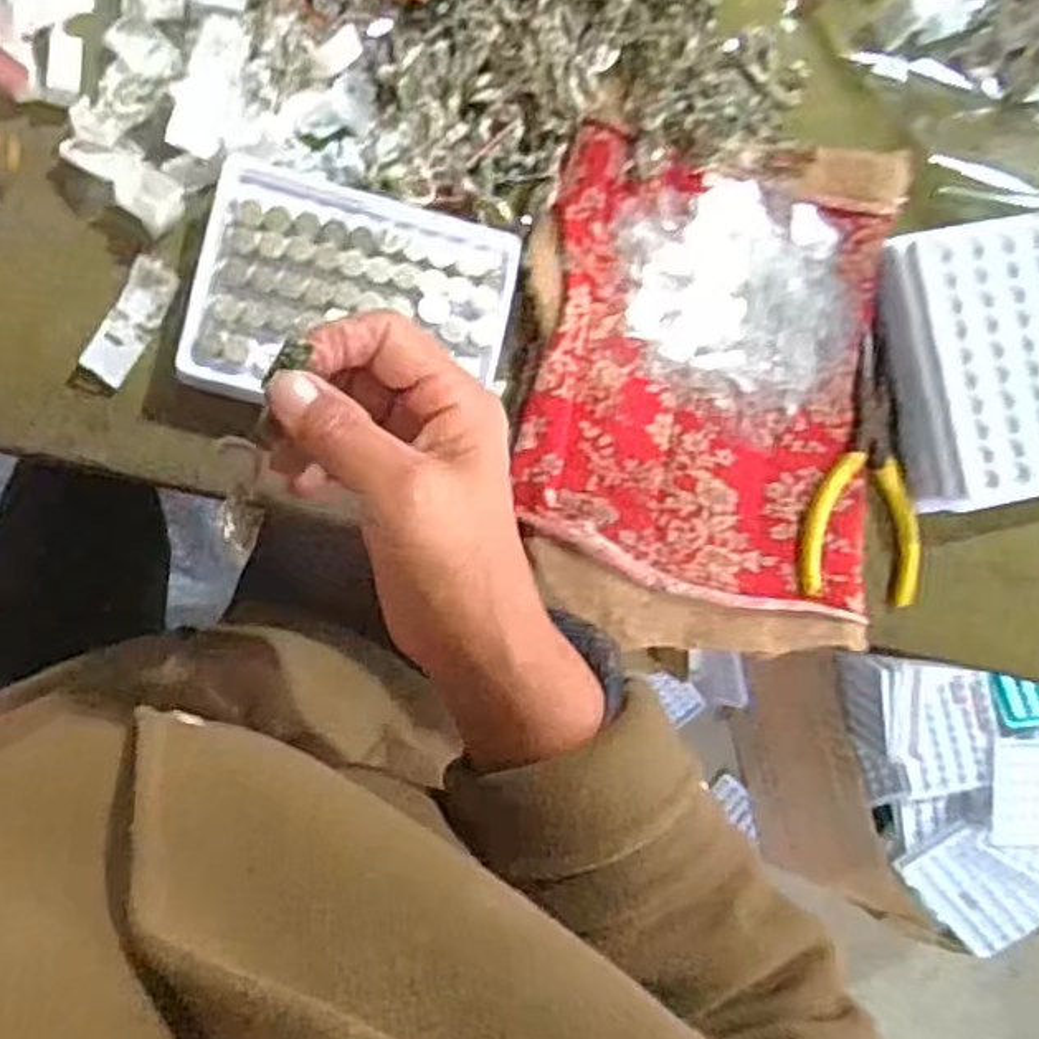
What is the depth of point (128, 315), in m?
0.405
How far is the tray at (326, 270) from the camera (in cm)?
41.0
